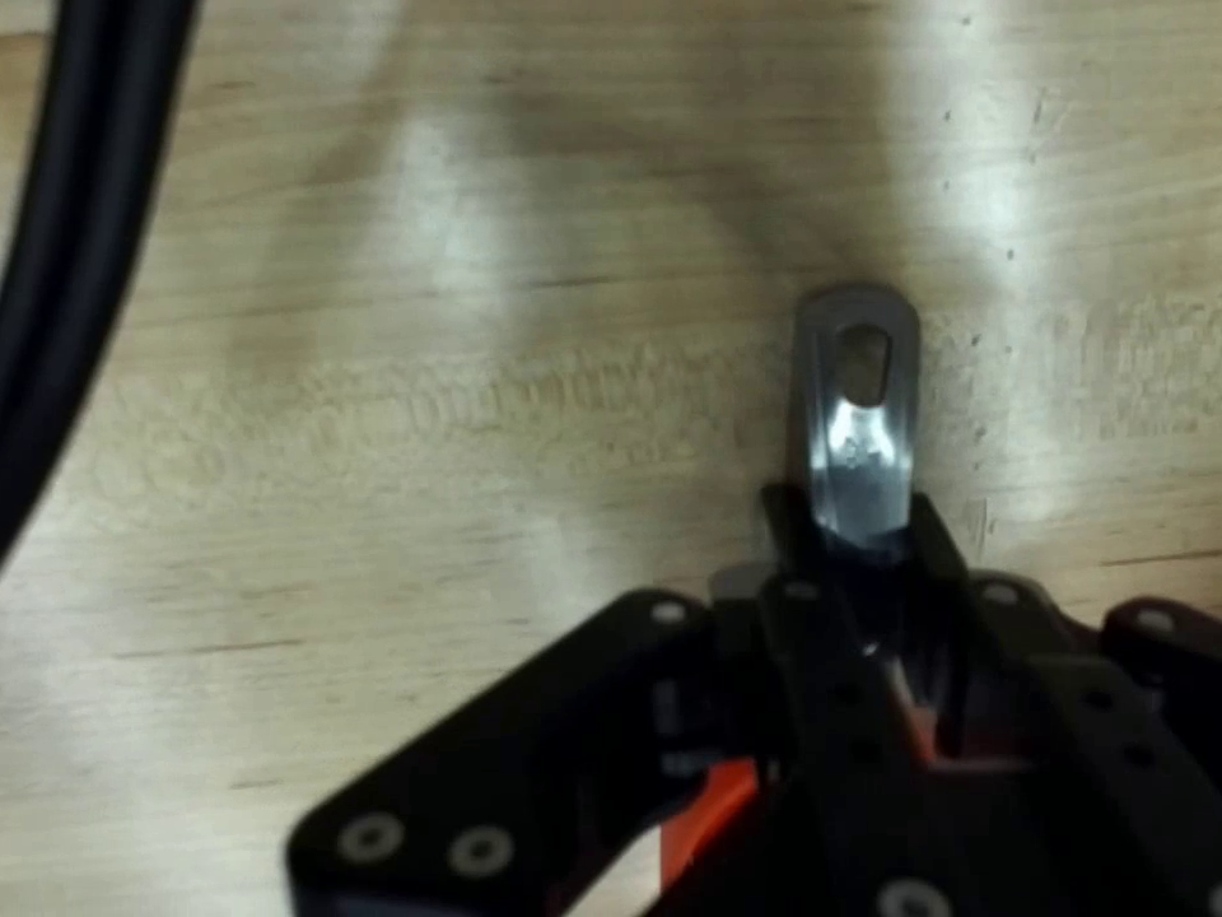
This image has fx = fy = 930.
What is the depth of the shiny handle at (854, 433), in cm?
15.0
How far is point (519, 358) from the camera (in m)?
0.157
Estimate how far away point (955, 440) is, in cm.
16.7
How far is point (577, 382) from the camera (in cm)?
15.9
